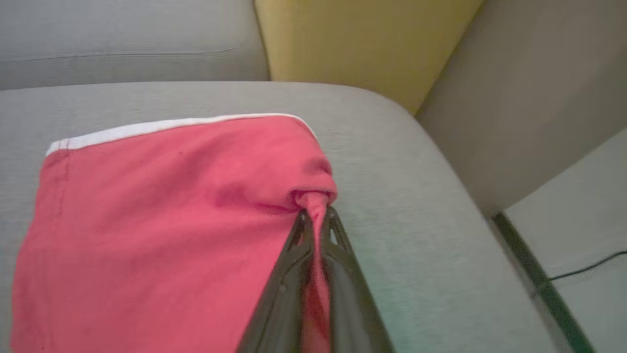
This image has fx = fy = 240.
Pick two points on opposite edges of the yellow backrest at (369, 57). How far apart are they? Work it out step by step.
Physical span ≈ 31.2 cm
Endpoints: (267, 57), (450, 57)
Apparent span = 450 - 267 = 183 px
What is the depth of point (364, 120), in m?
0.275
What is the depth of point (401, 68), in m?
0.393
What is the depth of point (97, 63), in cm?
33.4
